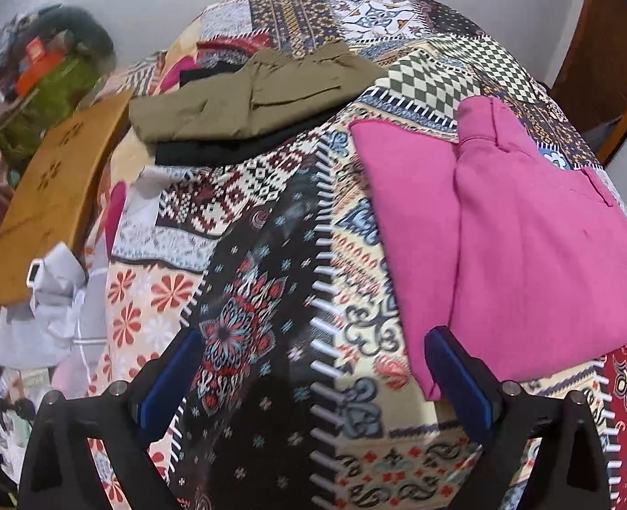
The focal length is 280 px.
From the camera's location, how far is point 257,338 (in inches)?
5.85

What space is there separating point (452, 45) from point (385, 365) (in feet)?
1.66

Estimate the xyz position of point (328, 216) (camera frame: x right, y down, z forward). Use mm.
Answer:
(9, -24, 169)

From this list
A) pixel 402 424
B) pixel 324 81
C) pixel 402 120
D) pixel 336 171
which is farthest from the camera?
pixel 324 81

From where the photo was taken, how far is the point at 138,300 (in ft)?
0.66

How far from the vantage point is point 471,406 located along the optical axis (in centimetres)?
6.4

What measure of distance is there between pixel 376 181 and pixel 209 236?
0.18 m

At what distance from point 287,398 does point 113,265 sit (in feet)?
0.79

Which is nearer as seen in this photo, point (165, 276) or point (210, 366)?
point (210, 366)

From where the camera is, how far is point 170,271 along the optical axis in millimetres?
224

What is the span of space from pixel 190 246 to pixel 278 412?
192mm

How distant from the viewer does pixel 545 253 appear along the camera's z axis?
0.10 meters

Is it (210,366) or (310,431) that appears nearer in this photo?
(310,431)

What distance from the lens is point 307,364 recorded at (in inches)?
4.59

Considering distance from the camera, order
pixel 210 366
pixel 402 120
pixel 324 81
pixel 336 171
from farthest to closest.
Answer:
pixel 324 81 → pixel 402 120 → pixel 336 171 → pixel 210 366

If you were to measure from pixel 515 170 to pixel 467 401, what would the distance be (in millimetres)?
125

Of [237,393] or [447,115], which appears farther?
[447,115]

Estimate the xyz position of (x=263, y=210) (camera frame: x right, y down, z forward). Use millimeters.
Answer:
(-42, -37, 225)

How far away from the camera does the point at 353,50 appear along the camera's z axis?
0.42 metres

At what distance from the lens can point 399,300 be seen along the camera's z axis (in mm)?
120

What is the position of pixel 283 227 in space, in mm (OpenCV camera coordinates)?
(-20, -18, 182)

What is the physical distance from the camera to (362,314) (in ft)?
0.40

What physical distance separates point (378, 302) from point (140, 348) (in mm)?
184
